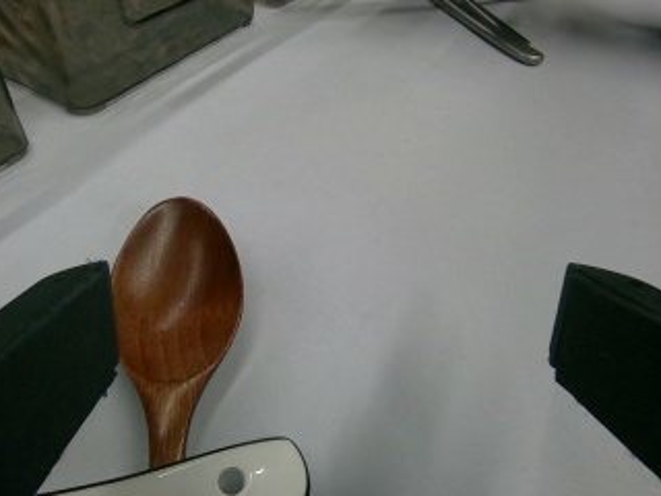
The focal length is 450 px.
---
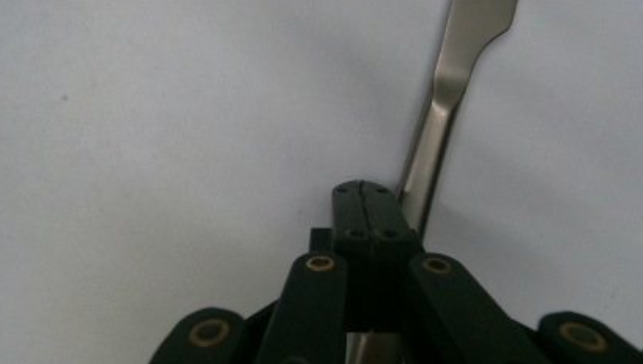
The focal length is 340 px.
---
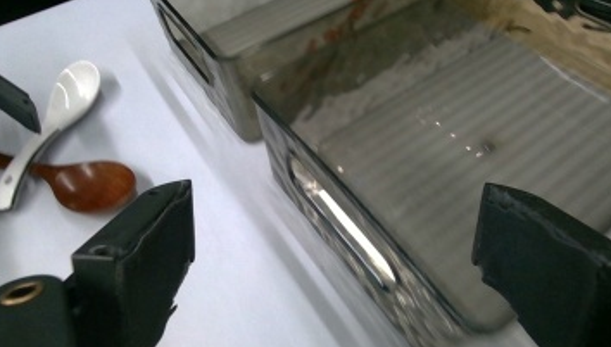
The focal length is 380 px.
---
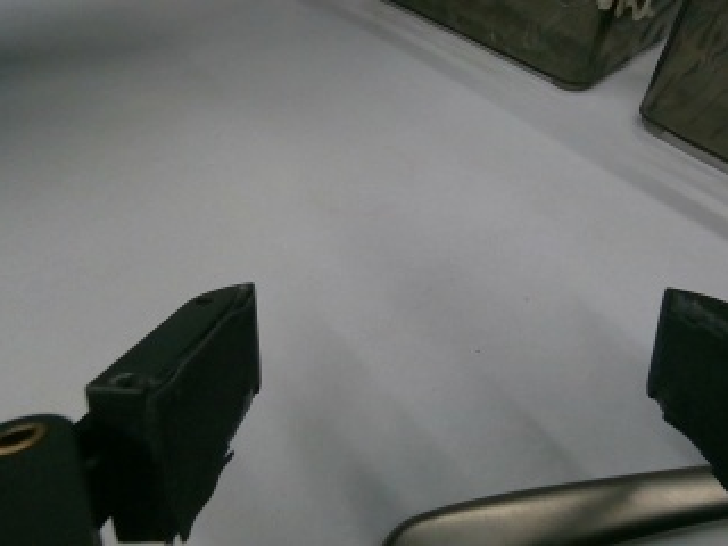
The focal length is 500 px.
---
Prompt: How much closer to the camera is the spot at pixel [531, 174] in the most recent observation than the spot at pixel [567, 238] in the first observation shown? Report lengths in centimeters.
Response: 3.1

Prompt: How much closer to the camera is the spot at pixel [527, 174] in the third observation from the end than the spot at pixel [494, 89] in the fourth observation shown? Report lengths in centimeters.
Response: 10.1

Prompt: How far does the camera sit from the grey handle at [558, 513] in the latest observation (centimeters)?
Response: 10.3

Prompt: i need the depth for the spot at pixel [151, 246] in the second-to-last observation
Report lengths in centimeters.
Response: 7.0

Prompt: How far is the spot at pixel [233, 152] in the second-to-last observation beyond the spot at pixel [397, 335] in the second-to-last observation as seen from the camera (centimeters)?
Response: 7.8

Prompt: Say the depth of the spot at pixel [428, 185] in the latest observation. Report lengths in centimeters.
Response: 17.7

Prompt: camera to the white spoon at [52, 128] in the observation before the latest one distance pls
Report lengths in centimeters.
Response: 27.7

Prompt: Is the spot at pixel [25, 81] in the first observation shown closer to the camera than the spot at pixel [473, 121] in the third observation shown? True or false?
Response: True.

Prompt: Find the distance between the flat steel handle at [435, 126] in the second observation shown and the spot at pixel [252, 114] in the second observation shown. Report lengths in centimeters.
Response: 5.9

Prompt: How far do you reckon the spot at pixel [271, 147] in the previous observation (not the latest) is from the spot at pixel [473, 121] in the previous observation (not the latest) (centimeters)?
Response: 15.1

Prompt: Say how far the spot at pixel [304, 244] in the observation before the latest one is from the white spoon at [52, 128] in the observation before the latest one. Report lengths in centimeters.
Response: 21.2

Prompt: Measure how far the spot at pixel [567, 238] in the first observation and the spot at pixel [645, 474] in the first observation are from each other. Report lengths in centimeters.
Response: 9.7

